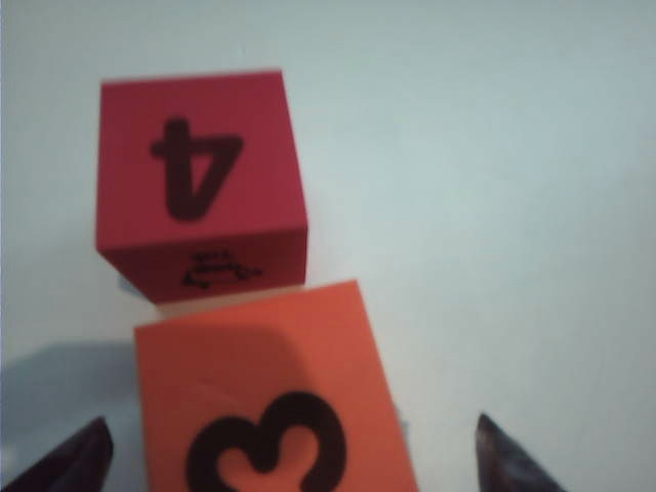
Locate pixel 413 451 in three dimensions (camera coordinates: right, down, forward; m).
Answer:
(0.023, 0.062, 0.142)

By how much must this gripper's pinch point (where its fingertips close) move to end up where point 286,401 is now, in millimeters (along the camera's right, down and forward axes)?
(-1, -6, 2)

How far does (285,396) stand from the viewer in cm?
9.7

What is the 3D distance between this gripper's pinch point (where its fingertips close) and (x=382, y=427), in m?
0.019

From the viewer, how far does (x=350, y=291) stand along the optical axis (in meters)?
0.107

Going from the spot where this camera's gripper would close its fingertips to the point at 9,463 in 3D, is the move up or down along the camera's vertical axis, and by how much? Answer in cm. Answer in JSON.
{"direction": "down", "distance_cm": 2.3}

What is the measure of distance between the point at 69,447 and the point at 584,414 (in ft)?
0.477

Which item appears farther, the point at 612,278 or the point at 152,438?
the point at 612,278

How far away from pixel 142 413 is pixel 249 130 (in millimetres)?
73

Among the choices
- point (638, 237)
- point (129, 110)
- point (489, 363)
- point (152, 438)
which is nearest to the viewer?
point (152, 438)

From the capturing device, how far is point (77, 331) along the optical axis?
0.482 feet

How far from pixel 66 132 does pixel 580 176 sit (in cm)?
20.0

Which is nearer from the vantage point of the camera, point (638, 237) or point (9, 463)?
point (9, 463)

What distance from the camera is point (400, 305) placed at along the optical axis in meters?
0.160

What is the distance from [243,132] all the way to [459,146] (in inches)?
3.90

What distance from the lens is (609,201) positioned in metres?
0.184

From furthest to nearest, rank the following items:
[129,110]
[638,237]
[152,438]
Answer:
1. [638,237]
2. [129,110]
3. [152,438]

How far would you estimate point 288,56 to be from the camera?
0.199 m

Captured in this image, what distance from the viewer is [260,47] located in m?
0.200

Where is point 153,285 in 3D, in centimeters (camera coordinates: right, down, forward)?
(-5.3, 1.1, 13.5)

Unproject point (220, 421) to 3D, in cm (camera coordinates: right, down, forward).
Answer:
(-2.3, 3.5, 9.4)

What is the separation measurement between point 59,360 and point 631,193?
214mm

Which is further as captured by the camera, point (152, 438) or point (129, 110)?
point (129, 110)

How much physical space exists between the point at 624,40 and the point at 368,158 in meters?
0.144

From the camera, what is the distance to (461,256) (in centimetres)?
16.9

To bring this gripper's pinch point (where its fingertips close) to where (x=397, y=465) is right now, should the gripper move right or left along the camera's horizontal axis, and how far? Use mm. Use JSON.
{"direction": "right", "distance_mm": 21}

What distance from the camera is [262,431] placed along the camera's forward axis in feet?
0.309
